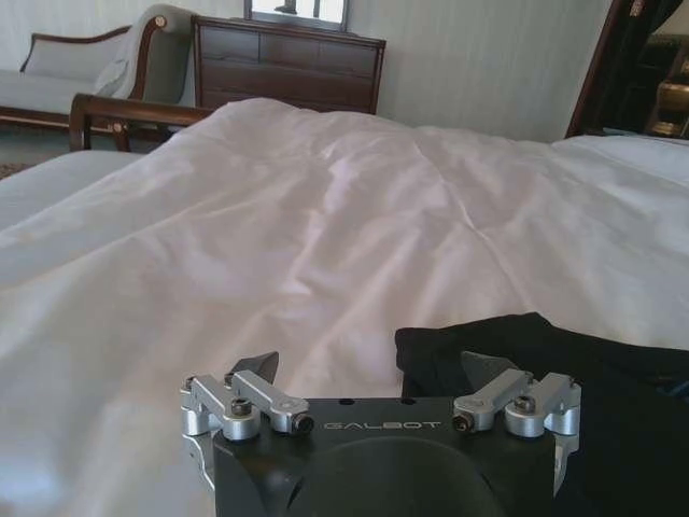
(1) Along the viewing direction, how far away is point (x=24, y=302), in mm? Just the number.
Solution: 272
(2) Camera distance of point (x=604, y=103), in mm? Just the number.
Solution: 3035
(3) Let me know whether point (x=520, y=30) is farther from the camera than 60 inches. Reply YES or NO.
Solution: YES
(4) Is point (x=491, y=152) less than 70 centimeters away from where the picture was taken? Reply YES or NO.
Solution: NO
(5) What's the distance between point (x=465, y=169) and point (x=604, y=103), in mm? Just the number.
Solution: 2897
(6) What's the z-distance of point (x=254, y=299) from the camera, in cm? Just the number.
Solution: 35.2
